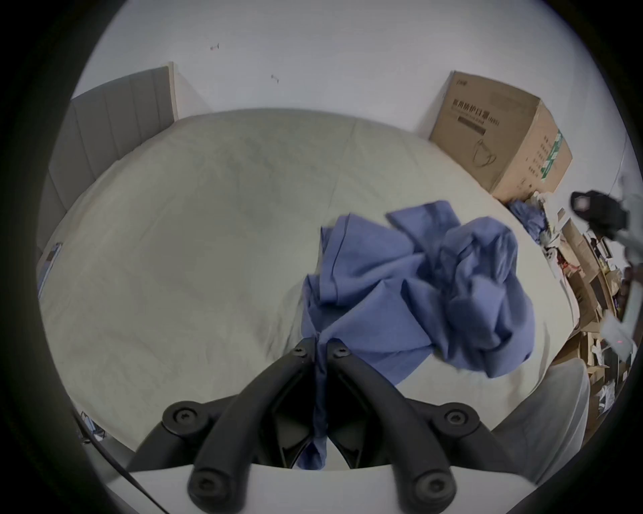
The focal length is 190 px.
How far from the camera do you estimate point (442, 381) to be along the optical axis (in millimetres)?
142

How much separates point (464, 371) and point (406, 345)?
0.304 feet

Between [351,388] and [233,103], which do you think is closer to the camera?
[351,388]

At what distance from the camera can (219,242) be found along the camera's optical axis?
20.5 cm

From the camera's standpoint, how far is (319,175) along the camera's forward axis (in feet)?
1.071

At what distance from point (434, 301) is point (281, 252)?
0.175 metres

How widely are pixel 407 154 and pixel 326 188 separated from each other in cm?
40.5

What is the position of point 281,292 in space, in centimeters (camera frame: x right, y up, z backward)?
(-3.9, -3.4, -18.0)

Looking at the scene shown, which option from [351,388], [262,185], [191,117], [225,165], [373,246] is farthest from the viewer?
[191,117]

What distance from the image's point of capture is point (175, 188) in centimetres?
25.9

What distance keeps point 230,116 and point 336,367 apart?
3.062 ft

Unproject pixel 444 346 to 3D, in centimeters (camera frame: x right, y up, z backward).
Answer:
(12.5, -9.1, -15.5)

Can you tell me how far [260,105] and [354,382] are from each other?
1143 millimetres

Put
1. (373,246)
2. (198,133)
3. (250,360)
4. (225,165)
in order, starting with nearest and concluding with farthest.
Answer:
(250,360)
(373,246)
(225,165)
(198,133)

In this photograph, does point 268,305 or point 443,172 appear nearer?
point 268,305

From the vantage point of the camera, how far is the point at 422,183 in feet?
1.291

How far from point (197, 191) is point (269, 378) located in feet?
1.013

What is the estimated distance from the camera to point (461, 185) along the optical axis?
469mm

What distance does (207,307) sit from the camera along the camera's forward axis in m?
0.156

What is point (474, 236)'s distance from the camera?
0.166 meters

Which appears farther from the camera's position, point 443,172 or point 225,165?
point 443,172

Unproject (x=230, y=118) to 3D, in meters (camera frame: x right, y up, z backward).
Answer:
(-0.372, 0.567, -0.581)

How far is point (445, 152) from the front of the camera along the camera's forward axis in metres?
0.750
